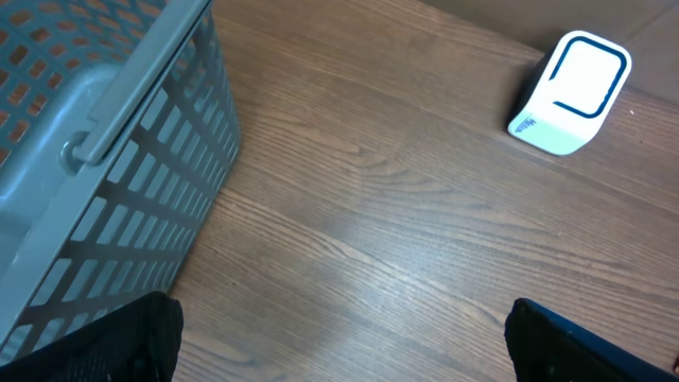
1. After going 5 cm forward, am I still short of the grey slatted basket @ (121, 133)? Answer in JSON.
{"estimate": true}
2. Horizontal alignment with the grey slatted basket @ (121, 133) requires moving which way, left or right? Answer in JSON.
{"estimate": "left"}
